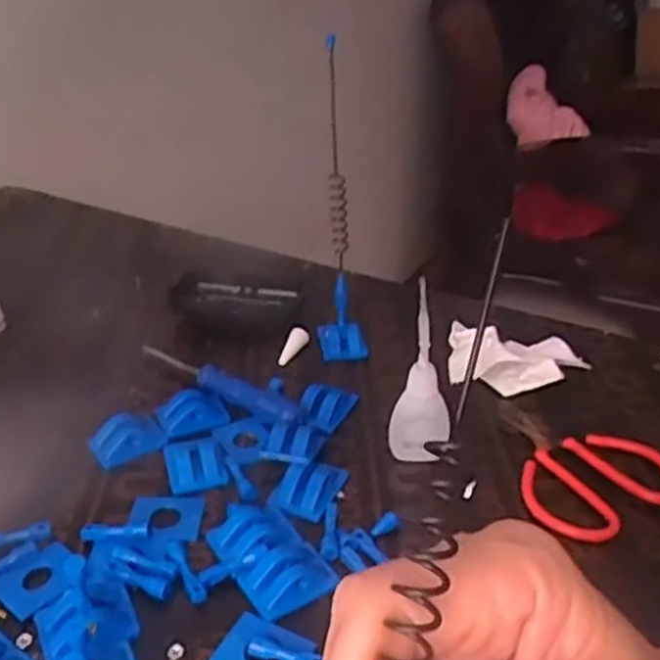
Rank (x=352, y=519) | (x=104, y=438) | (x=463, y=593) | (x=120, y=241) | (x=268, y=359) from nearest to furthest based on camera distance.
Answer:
(x=463, y=593)
(x=352, y=519)
(x=104, y=438)
(x=268, y=359)
(x=120, y=241)

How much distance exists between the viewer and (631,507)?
0.445 metres

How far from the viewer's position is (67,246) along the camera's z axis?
0.795m

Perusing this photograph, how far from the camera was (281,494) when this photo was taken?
0.455m

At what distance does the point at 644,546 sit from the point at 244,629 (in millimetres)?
217

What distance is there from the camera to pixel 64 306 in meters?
0.685

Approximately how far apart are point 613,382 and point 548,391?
5.6cm

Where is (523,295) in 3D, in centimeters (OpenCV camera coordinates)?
(47.7, -8.6, 191.6)

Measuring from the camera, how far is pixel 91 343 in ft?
2.016

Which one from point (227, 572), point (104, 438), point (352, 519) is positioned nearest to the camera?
point (227, 572)

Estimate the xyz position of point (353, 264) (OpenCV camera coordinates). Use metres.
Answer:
(0.069, -0.187, 2.219)

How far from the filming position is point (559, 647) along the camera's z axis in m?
0.185

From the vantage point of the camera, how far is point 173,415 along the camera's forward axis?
20.24 inches

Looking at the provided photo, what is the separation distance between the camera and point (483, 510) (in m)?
0.443

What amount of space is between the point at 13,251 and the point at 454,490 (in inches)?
21.25

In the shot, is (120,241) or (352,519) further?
(120,241)

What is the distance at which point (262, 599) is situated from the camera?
387 mm

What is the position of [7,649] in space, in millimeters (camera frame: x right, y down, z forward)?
(-151, 150, 362)

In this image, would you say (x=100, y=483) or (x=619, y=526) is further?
(x=100, y=483)

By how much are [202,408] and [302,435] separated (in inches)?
2.93

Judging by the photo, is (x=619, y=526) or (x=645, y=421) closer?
(x=619, y=526)

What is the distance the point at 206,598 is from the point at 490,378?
253mm

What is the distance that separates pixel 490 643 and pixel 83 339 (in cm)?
50.1
